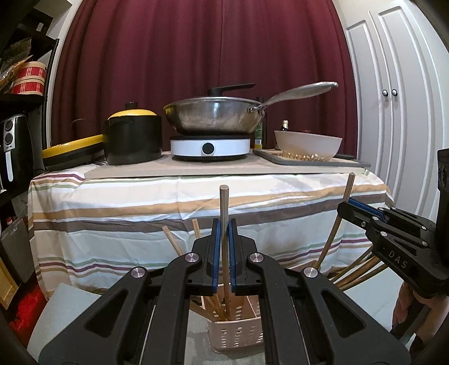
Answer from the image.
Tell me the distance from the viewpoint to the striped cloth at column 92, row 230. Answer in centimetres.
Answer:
Around 32.6cm
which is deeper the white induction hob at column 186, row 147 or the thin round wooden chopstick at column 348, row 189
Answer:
The white induction hob
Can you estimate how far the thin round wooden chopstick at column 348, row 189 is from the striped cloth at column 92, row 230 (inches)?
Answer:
Around 19.9in
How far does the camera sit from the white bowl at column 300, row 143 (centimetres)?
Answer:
Around 44.3cm
